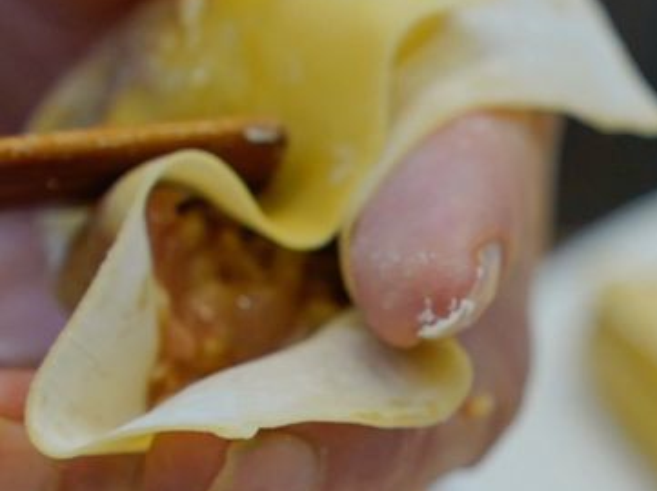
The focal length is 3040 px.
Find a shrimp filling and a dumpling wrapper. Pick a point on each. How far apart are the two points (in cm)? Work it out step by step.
Shrimp filling: pixel (215, 290), depth ≈ 34.7 cm
Dumpling wrapper: pixel (348, 106), depth ≈ 35.3 cm
Gap across the image ≈ 2.7 cm
Depth gap = 35.3 - 34.7 = 0.6 cm
Distance = √(gap across the image² + depth gap²) = √(2.7² + 0.6²) = 2.8 cm
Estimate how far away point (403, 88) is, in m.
0.361
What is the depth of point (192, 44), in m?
0.375
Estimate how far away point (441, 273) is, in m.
0.325
